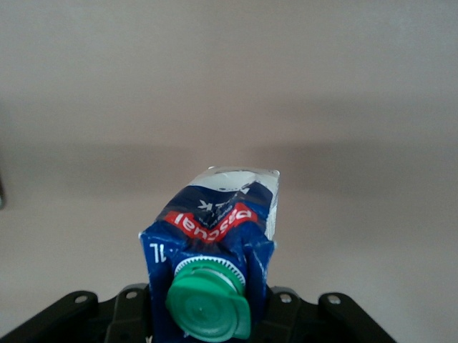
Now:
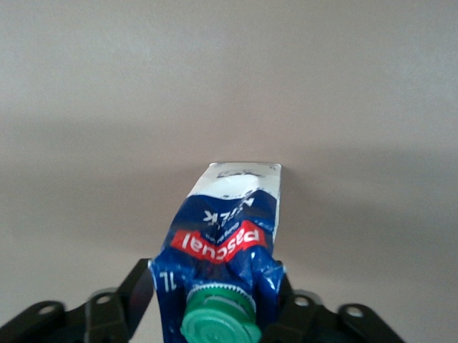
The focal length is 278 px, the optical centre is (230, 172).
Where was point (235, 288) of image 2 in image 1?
moved
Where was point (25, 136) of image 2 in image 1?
[72, 110]
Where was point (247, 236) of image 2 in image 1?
moved
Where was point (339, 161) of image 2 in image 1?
[283, 107]
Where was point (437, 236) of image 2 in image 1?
[341, 147]
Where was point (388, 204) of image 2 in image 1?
[313, 131]
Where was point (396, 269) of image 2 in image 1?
[321, 169]
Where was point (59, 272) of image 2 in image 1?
[104, 205]
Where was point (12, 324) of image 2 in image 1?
on the gripper
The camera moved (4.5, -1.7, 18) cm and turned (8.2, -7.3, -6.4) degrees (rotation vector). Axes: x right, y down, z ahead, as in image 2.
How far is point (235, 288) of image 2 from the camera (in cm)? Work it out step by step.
Match in image 1: it moved, so can't triangulate
Depth by eye ≈ 11.1 cm
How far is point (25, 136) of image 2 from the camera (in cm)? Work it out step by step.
Match in image 1: (72, 110)
Lens distortion: small
Corrected for the turn = (72, 110) rotated by (-8.2, 7.3, 6.4) degrees = (124, 139)
Shift in x = 124 - 25 = 99 px
Pixels from centre = 124 - 230 = -106 px
Depth = (focal length · move right - pixels from centre · move ahead) / shift = (278 · 4.5 - (-106) · 18) / 99 = (1251 - (-1908)) / 99 = 3159 / 99 = 31.9 cm
